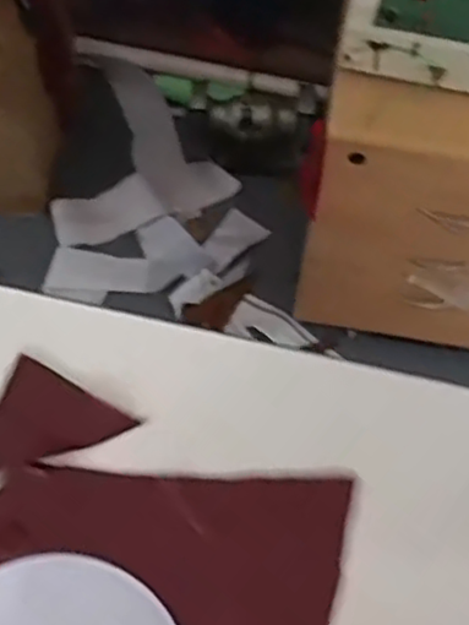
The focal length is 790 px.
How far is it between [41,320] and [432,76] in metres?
0.703

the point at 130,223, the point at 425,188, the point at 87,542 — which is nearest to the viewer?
the point at 87,542

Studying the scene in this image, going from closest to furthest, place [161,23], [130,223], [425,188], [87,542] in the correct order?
[87,542]
[425,188]
[130,223]
[161,23]

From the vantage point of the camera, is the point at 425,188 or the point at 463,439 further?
the point at 425,188

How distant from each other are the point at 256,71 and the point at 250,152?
25.0cm

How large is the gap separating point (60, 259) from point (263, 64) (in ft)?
2.150

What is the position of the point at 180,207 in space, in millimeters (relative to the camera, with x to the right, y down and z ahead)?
(-110, -216, 1634)

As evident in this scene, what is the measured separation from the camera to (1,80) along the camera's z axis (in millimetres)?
1328

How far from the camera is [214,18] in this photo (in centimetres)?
172.9

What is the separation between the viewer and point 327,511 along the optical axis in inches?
18.51

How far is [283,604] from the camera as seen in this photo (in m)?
0.447

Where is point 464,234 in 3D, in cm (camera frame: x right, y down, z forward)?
(34.6, -11.7, 117.9)

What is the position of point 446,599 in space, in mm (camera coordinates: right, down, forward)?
(119, 162, 444)

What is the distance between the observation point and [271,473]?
1.555ft

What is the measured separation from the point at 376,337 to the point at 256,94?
0.557 m

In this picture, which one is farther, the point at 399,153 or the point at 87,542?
the point at 399,153

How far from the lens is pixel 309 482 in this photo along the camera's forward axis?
0.474m

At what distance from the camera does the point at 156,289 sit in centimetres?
152.9

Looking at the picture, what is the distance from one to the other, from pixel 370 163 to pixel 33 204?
778 millimetres

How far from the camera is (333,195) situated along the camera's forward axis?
1151 mm

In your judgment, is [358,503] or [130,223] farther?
[130,223]

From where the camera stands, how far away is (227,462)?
47.4cm

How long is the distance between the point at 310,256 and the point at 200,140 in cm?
46.3
